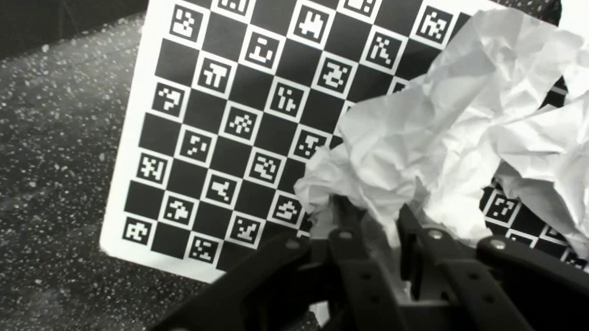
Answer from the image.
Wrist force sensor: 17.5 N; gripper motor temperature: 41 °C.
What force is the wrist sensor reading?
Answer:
17.5 N
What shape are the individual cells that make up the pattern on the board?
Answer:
The individual cells are square.
How far off is the checkered board at column 239, row 130 from whoever took this picture? Report lengths in inches.
Answer:
Roughly 8.0 inches
Has the surface at column 30, row 140 got more than 19 inches of space between it and the camera? Reply YES or NO.
Answer:
NO
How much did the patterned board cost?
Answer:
I can't tell what the board cost from a photo.
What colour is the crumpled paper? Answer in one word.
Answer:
White
Which is closer to where the photo was taken from, the surface at column 323, row 184 or the surface at column 171, row 264?
Answer:
The surface at column 323, row 184
Say the depth of the crumpled sheet at column 421, row 130. Report lengths in inches.
Answer:
Roughly 5.6 inches
